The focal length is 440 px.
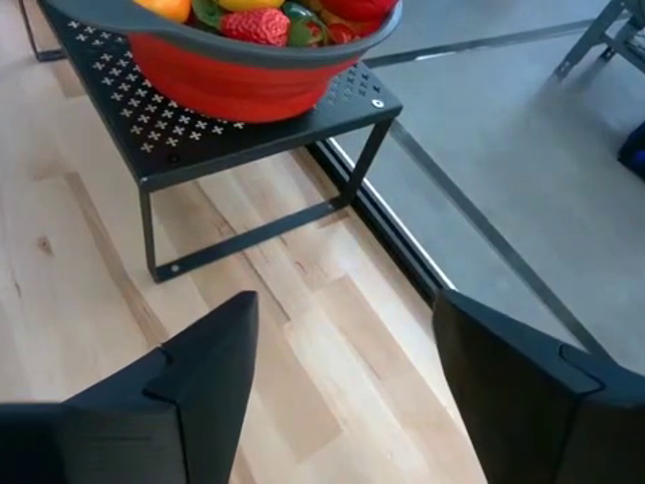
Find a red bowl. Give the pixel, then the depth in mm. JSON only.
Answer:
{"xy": [249, 84], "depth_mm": 239}

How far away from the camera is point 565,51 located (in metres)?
2.857

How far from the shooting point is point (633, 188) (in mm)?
2196

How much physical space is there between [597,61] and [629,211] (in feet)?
4.561

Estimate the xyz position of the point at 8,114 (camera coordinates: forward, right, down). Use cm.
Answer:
(40.9, -30.2, -12.2)

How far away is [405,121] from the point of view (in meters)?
1.990

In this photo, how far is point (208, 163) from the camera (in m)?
0.271

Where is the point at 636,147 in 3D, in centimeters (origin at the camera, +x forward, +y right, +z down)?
(221.4, 158.3, -47.8)

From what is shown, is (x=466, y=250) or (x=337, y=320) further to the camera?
(x=466, y=250)

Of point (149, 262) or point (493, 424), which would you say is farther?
point (149, 262)

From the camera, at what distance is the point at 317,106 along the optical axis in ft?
1.067

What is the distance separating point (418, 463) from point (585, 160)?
2.331m

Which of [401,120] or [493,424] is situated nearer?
[493,424]

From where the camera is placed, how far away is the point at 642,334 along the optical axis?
1672mm

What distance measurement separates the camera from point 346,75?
35.7cm

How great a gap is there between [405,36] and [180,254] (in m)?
2.400

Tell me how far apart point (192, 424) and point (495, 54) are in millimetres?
2956

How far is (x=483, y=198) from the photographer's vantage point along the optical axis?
6.070 feet
